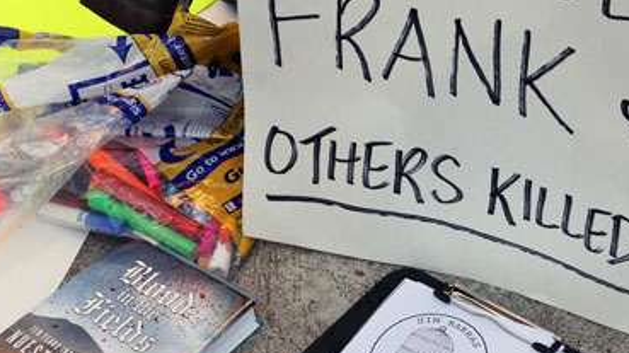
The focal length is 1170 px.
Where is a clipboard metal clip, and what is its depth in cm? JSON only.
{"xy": [500, 318], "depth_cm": 91.4}
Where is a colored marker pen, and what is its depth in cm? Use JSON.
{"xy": [142, 224], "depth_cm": 100.1}
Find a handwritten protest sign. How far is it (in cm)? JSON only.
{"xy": [582, 81], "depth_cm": 85.8}
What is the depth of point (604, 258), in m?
0.922
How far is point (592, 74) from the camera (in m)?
0.851
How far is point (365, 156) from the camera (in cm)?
95.5
